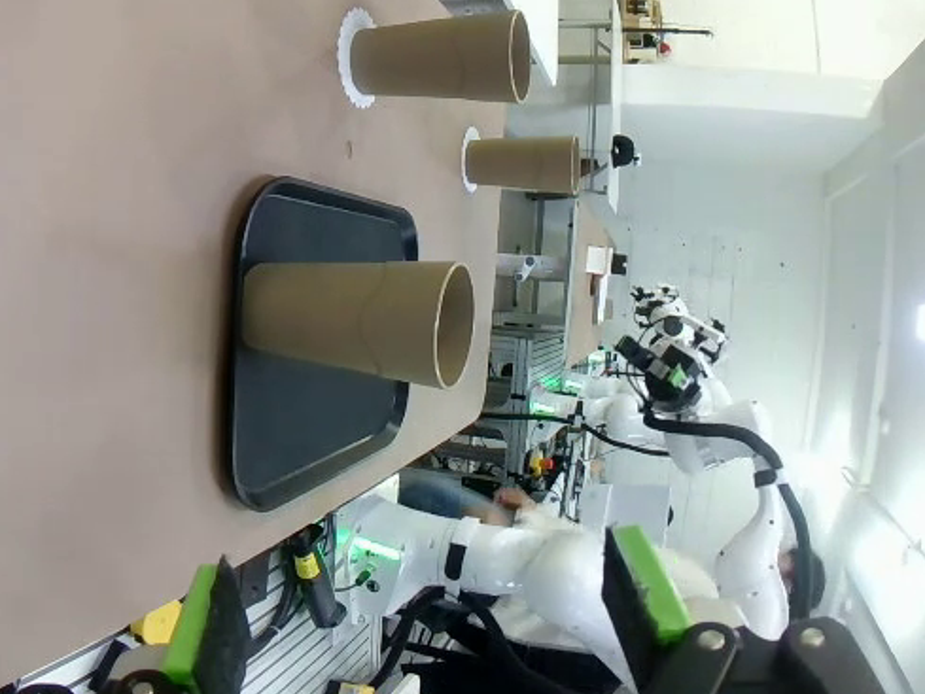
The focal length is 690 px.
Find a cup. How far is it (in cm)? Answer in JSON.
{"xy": [396, 320], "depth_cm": 42.8}
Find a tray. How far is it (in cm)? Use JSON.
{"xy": [299, 418], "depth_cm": 58.6}
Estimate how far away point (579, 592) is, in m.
0.911
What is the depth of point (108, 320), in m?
0.369
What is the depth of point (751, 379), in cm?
415.2
